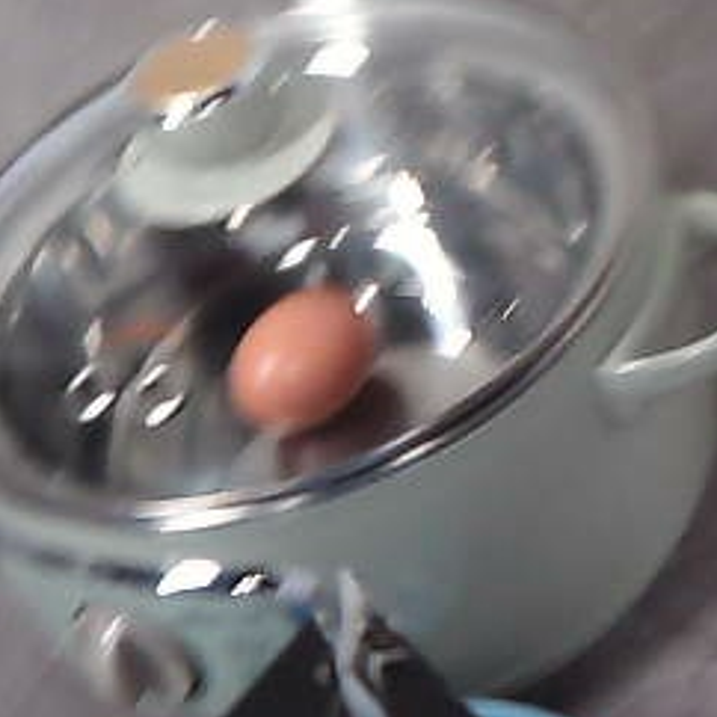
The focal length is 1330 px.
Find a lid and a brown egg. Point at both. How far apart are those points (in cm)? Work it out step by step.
Lid: at (395, 155), depth ≈ 47.5 cm
Brown egg: at (303, 357), depth ≈ 44.5 cm
Difference across the image ≈ 7.9 cm
Depth difference = 47.5 − 44.5 = 3.0 cm
Straight-line distance = √(difference across the image² + depth difference²) = √(7.9² + 3.0²) = 8.5 cm
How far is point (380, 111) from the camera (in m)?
0.467
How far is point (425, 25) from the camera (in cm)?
44.7
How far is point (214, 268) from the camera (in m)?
0.493
